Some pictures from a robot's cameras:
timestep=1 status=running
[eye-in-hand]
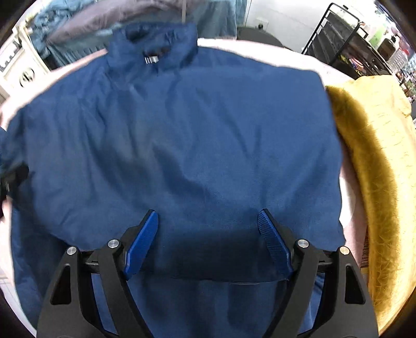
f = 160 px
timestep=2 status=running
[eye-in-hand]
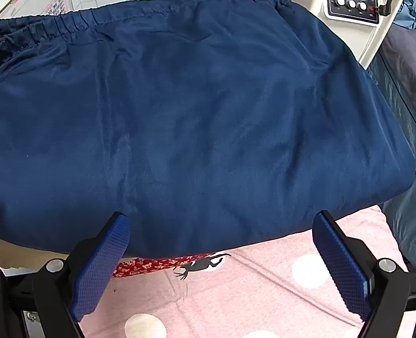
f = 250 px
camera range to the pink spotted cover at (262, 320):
40 cm
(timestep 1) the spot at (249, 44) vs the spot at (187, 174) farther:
the spot at (249, 44)
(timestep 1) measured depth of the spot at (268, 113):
15 cm
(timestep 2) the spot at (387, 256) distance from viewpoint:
44 cm
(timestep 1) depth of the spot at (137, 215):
14 cm
